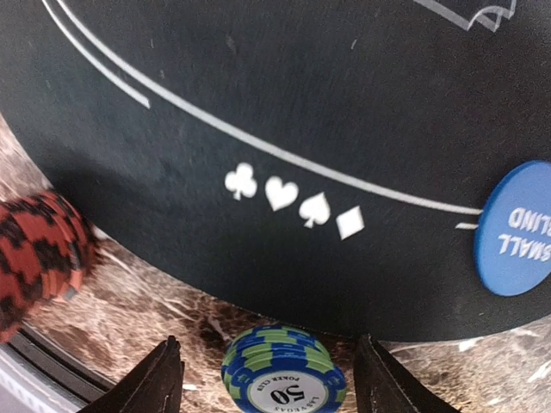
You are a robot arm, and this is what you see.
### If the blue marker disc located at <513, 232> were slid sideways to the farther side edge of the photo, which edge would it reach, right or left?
left

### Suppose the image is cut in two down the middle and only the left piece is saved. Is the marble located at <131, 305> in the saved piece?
yes

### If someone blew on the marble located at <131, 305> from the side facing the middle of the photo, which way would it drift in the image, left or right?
left

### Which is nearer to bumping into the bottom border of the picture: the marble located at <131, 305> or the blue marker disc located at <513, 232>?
the marble

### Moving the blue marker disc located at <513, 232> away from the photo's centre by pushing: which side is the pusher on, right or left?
left

